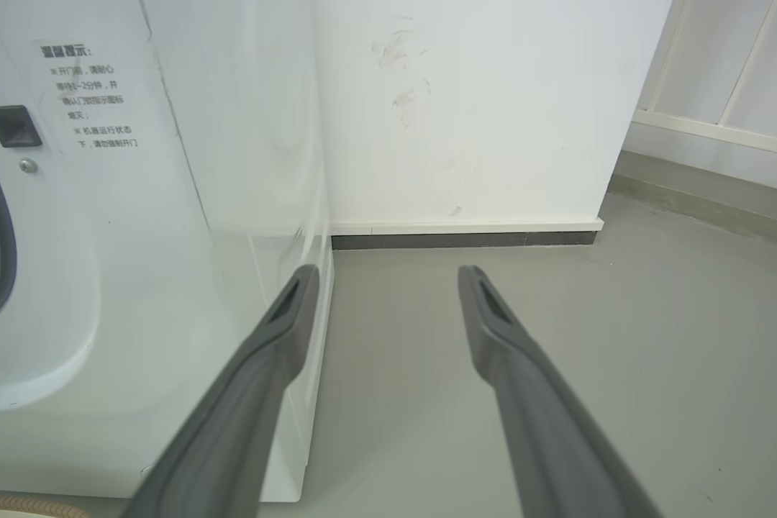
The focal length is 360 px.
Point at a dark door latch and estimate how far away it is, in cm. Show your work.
Location: (13, 125)
Endpoints: (3, 106), (23, 147)
Size in pixels = sqrt((23 - 3)^2 + (147 - 106)^2) = 46 px
Real size: about 2.2 cm
Depth = focal length * real size / size in pixels = 360 * 2.2 / 46 = 17.2 cm
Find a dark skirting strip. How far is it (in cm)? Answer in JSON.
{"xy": [464, 240], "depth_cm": 92.6}
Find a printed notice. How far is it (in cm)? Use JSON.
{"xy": [86, 93], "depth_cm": 15.9}
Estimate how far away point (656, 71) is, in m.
1.130
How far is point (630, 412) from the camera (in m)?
0.550
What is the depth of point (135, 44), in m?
0.150
